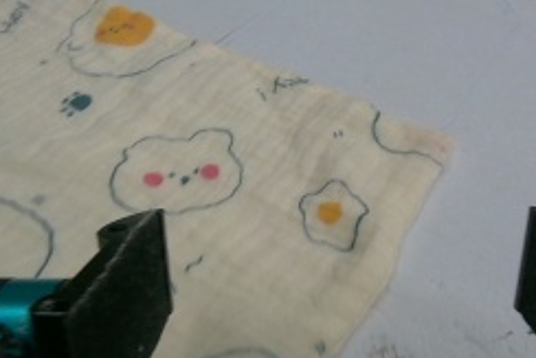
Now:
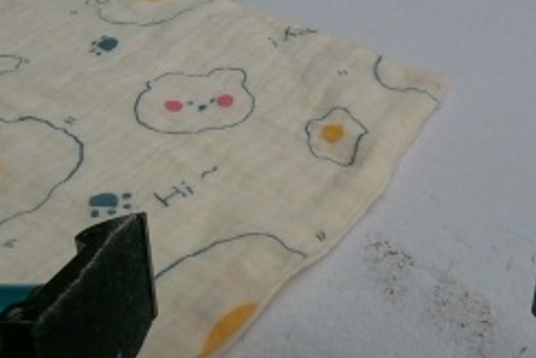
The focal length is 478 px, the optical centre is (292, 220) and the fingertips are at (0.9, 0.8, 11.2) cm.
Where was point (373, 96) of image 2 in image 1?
[373, 163]
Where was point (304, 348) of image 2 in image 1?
out of view
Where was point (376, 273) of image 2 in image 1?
out of view
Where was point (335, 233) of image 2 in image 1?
[335, 342]
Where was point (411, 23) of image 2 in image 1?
[410, 69]
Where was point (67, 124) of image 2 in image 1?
[34, 205]
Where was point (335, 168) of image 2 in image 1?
[333, 255]
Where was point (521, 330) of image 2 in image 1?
out of view
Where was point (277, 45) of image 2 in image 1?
[266, 98]
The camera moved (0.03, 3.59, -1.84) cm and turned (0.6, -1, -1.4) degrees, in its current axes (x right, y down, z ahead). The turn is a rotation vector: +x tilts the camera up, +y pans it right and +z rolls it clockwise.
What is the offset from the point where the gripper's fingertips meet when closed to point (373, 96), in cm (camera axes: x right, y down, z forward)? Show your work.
Same point in image 1: (373, 163)
Lens distortion: small
With the camera's turn undone = (373, 163) rotated by (-0.6, 1, 1.4) degrees = (383, 170)
Disparity in y = 170 - 96 = 74 px
Pixels from centre = 170 - 220 = -50 px
Depth = (focal length * move down - pixels from centre * move ahead) / disparity = (478 * 3.59 - (-50) * (-1.84)) / 74 = (1716.02 - 92) / 74 = 1624.02 / 74 = 21.9 cm
Right of the camera = (x - centre x) * depth / focal length = (373 - 292) * 21.9 / 478 = 3.7 cm
Down from the camera = (y - centre y) * depth / focal length = (96 - 220) * 21.9 / 478 = -5.7 cm
From the fingertips = (right, down, depth) - fingertips = (3.7, -5.7, 21.9) - (0.9, 0.8, 11.2) = (2.8, -6.5, 10.7) cm
Would the fingertips close on that exact spot? no
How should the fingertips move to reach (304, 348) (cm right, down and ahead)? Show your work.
Same point in image 1: out of view, so can't triangulate
Depth ≈ 14.3 cm
Right of the camera = (x - centre x) * depth / focal length = (304 - 292) * 14.3 / 478 = 0.4 cm
Down from the camera = (y - centre y) * depth / focal length = (348 - 220) * 14.3 / 478 = 3.8 cm
From the fingertips = (right, down, depth) - fingertips = (0.4, 3.8, 14.3) - (0.9, 0.8, 11.2) = (-0.5, 3.0, 3.1) cm
Would the fingertips close on that exact spot? no
